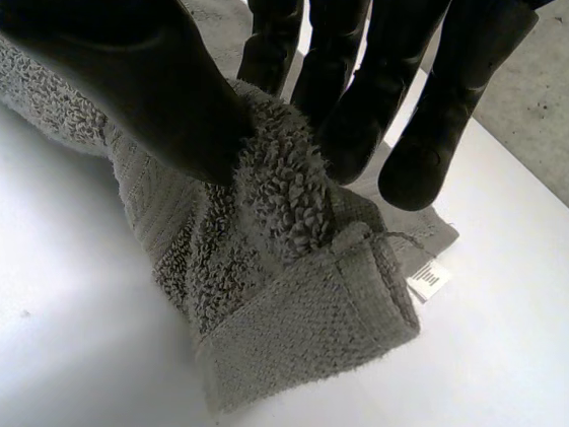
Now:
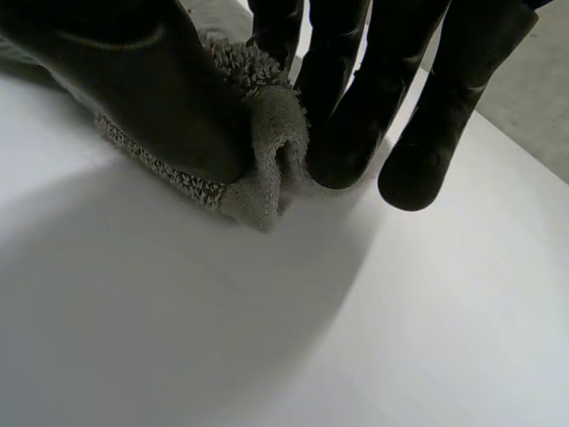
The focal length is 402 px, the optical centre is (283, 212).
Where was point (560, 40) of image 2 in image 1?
out of view
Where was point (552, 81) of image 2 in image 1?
out of view
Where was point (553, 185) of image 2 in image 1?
out of view
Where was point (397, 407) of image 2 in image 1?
out of view
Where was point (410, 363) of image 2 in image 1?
out of view
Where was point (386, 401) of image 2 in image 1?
out of view
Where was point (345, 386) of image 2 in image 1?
out of view
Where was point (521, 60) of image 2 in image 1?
out of view
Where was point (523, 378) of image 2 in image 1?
out of view
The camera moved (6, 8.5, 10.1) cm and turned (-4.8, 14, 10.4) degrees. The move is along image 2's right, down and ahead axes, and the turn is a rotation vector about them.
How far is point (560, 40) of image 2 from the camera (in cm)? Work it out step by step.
In image 1: out of view, so can't triangulate
Depth ≈ 49.3 cm
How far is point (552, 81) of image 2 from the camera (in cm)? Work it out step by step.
In image 1: out of view, so can't triangulate
Depth ≈ 51.4 cm
